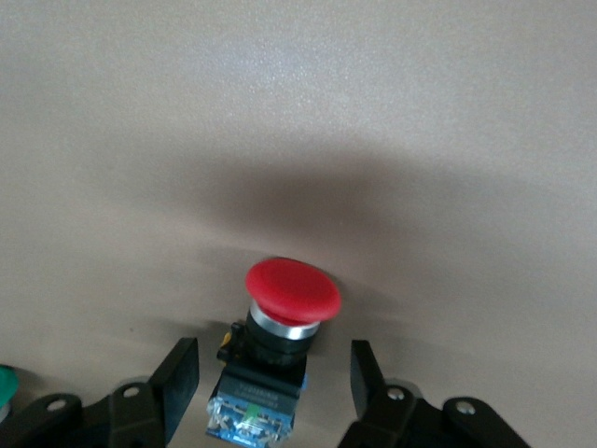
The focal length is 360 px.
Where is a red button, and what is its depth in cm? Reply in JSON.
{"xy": [291, 289], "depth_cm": 14.3}
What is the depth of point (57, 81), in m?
0.149
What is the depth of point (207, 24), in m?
0.139
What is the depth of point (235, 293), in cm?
16.7
